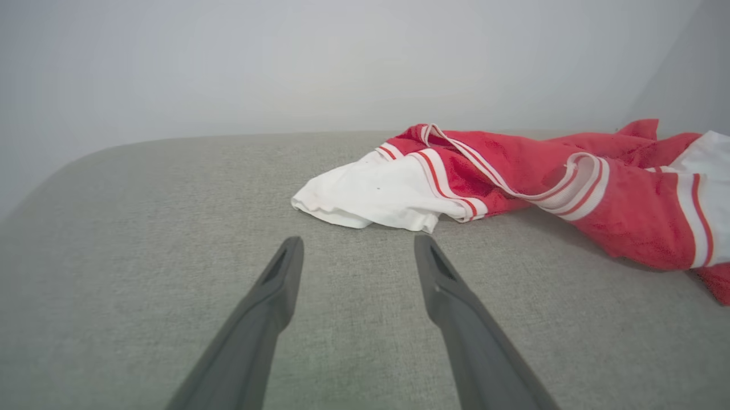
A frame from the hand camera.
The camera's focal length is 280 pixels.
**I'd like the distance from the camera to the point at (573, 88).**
It's roughly 524 mm from the lens.

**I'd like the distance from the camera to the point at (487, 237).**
It's roughly 225 mm from the lens.

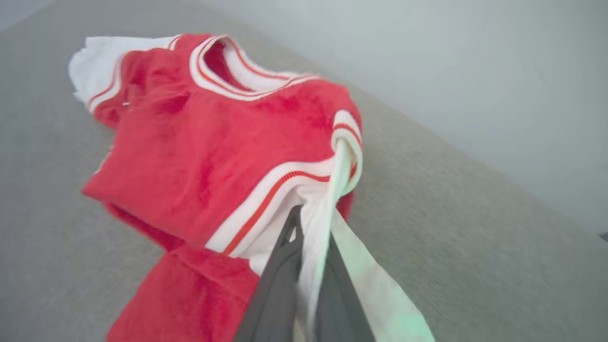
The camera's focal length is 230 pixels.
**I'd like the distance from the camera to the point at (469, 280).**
It's roughly 185 mm from the lens.

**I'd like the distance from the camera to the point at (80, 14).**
It's roughly 365 mm from the lens.

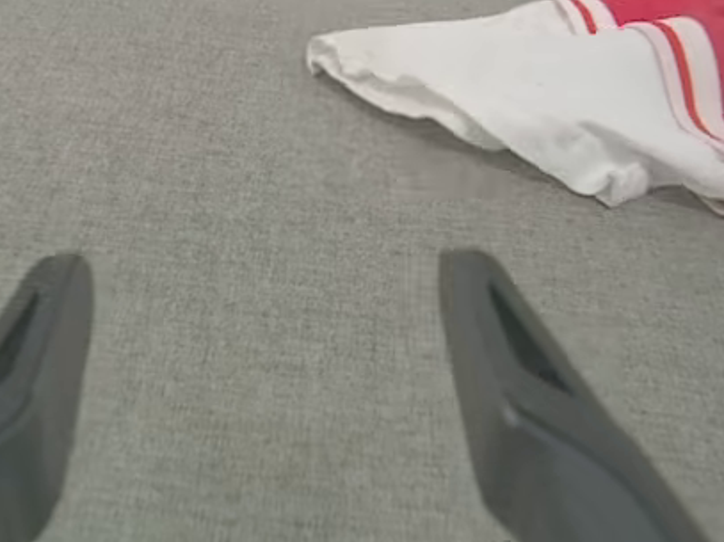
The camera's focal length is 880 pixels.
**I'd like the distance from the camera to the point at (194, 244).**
It's roughly 238 mm from the lens.

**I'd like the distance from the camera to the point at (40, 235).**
It's roughly 231 mm from the lens.

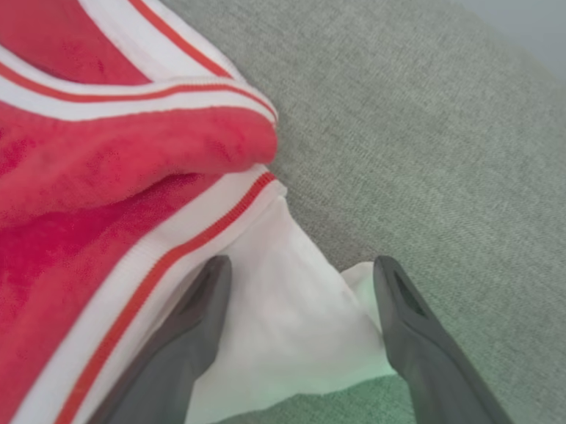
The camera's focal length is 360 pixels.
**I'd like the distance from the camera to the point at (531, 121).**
It's roughly 173 mm from the lens.

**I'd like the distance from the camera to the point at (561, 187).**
It's roughly 168 mm from the lens.

